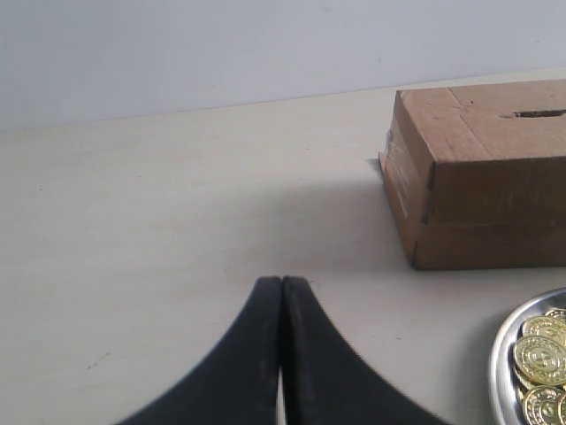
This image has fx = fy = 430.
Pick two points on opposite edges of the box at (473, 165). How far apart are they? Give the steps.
Actual span: about 16.3 cm
Endpoints: (471, 86), (476, 267)
Span in pixels = sqrt((476 - 471)^2 + (267 - 86)^2) = 181 px
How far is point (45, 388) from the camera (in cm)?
30.5
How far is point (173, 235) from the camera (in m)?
0.432
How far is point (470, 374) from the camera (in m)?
0.287
